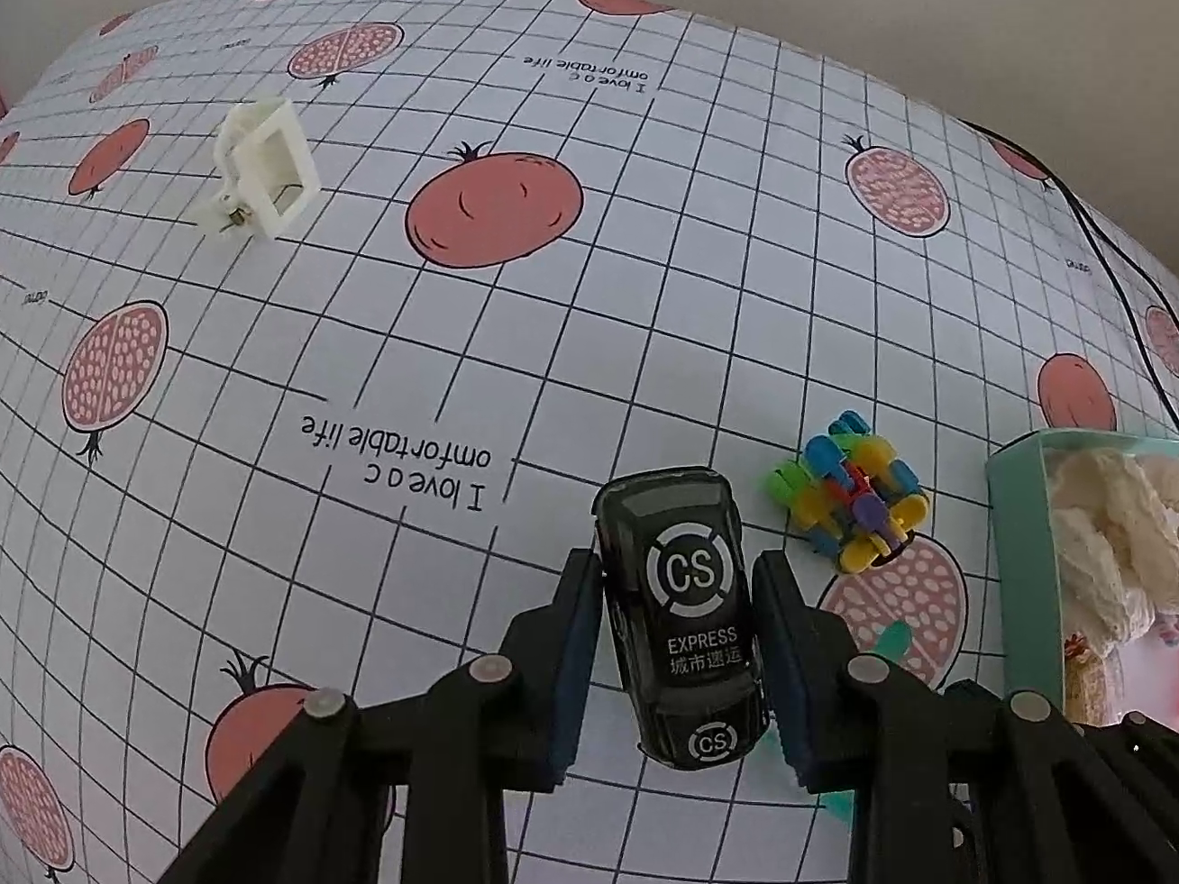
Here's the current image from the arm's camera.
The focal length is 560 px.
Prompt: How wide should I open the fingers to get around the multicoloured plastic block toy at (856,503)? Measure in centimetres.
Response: 3.6 cm

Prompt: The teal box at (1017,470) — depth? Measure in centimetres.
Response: 18.0 cm

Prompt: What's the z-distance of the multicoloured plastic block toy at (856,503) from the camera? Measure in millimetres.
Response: 145 mm

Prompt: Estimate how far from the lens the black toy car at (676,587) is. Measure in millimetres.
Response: 105 mm

